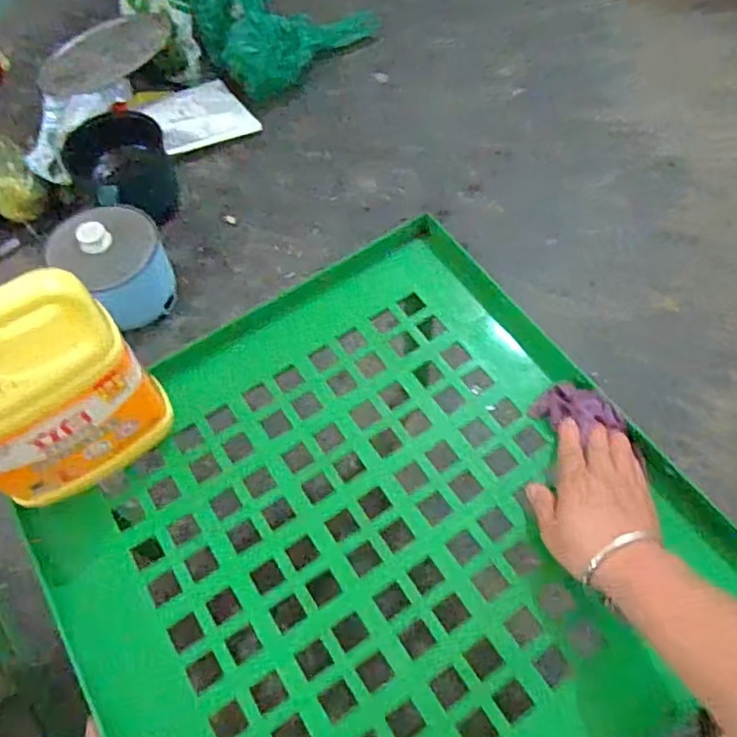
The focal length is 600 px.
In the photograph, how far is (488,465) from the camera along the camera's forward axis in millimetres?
556

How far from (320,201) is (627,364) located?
61.5cm

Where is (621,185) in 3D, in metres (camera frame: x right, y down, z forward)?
(0.453, -0.328, 1.064)

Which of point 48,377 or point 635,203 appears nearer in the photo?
point 48,377

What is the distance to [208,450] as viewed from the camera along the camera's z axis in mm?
570

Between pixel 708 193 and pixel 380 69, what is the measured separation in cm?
69.3

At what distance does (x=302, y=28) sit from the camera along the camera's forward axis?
122.5cm

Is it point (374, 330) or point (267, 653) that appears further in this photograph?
point (374, 330)

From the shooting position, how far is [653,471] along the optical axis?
0.524m

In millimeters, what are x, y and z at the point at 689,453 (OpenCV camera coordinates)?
(485, 128, 906)

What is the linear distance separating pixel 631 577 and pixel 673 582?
27 millimetres

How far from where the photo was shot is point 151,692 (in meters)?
0.464

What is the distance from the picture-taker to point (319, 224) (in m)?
1.104

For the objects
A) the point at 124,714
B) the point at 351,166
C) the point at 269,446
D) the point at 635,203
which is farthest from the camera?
the point at 351,166

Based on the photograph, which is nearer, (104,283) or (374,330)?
(374,330)

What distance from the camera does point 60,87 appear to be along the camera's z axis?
1.063 meters

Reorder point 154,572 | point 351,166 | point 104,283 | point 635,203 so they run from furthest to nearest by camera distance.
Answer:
point 351,166 → point 635,203 → point 104,283 → point 154,572

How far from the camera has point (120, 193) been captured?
3.463ft

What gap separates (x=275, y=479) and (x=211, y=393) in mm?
109

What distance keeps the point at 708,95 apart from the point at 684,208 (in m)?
0.507

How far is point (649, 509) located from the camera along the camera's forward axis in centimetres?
47.1

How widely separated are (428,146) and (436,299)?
0.685 m

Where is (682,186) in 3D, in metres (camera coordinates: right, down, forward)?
(0.571, -0.331, 1.084)
